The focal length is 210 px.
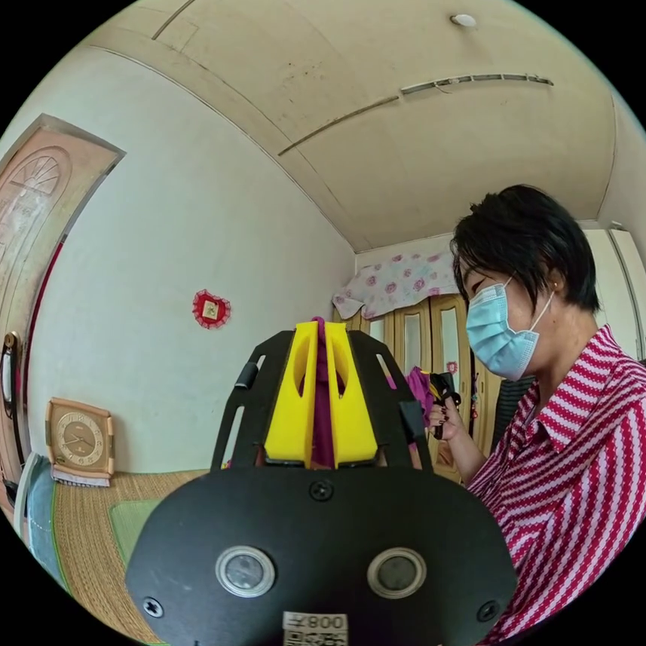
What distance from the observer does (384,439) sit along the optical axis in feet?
0.21

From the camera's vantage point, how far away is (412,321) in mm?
2398

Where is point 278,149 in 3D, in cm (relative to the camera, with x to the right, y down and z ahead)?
(-54.4, -213.1, 207.0)

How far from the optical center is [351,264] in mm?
3571

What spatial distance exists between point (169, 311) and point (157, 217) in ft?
2.34

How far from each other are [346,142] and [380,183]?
711 mm

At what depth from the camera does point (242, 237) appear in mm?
1805

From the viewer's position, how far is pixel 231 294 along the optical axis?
5.501ft

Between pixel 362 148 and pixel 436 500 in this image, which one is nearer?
pixel 436 500

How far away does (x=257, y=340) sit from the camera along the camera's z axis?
184.1 cm

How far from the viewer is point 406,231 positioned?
3.11 m

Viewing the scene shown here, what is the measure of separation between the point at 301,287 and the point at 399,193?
1.86m

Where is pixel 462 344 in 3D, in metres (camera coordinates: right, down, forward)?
(1.503, 0.225, 1.990)

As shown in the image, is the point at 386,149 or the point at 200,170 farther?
the point at 386,149

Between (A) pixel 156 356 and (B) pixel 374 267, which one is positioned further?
(B) pixel 374 267

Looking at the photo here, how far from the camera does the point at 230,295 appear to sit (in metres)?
1.67

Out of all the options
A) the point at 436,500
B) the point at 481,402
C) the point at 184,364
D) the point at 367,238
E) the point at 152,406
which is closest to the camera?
the point at 436,500

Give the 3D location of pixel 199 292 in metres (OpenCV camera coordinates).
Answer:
(-0.935, -0.234, 1.442)

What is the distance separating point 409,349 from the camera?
228.9cm

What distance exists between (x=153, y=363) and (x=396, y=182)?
10.378 ft

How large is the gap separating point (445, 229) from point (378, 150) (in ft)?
5.46

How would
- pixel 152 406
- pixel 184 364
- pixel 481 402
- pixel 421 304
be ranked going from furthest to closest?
pixel 421 304
pixel 481 402
pixel 184 364
pixel 152 406

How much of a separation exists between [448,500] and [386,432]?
1.22 inches
